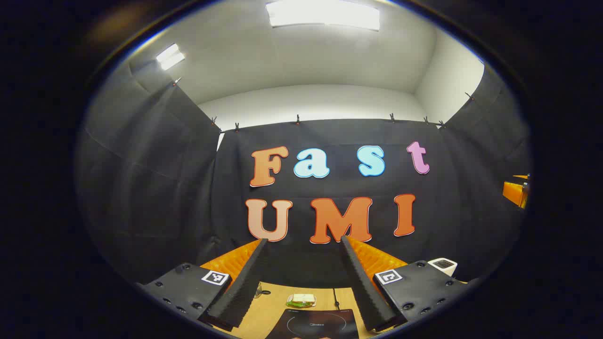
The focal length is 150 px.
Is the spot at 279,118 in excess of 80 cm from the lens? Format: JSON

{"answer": true}

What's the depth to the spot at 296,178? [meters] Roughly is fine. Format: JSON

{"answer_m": 0.87}

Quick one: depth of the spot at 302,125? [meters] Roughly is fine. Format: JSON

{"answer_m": 1.08}

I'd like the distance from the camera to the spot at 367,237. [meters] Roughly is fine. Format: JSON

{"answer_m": 0.65}

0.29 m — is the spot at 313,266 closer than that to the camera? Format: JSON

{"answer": false}

